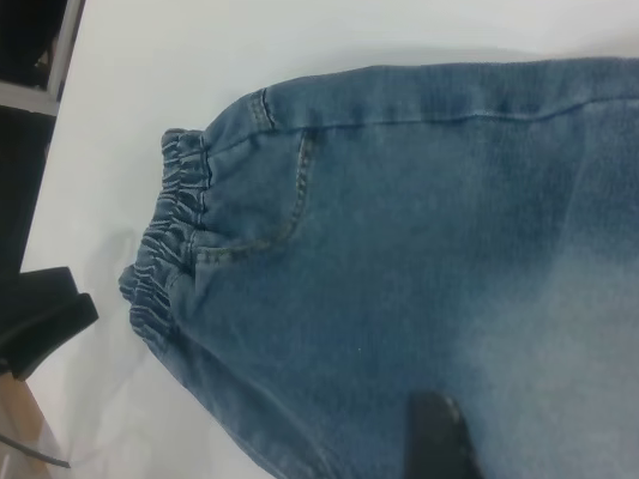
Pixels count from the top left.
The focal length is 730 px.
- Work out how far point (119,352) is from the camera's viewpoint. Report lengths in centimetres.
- Its depth is about 59.4 centimetres.
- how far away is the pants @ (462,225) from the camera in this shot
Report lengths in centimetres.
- 32.6 centimetres or so.
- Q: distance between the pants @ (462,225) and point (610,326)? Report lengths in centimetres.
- Around 7.8 centimetres.
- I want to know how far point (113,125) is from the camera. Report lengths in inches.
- Its depth is about 24.2 inches.
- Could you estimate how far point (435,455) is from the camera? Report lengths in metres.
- Somewhere near 0.101 metres.
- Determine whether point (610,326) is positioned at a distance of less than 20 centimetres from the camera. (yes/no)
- no
